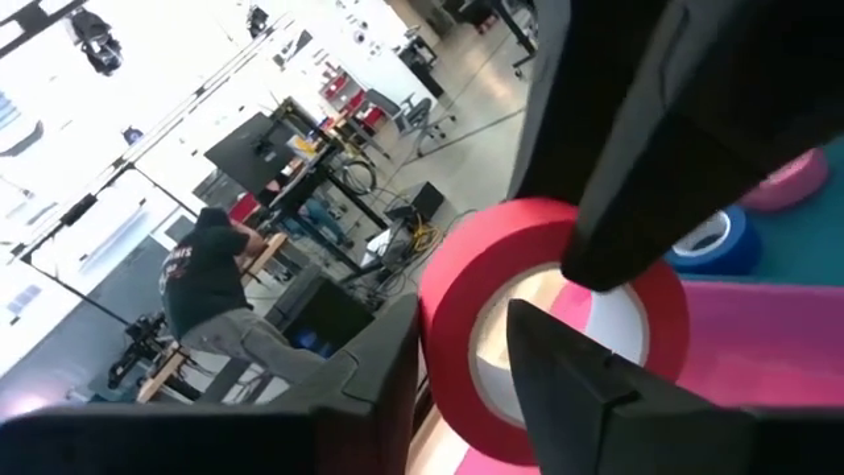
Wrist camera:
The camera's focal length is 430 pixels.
What is the distance that the fingertips are from the pink roll near [798, 178] (mm)?
About 307 millimeters

Does the end effector need a leftward or rightward shift to align with the blue roll near [719, 250]?
Right

Determine if the end effector, advanced 80 millimeters along its pointing direction, would still be short of the blue roll near [719, 250]. Answer yes or no.
Yes

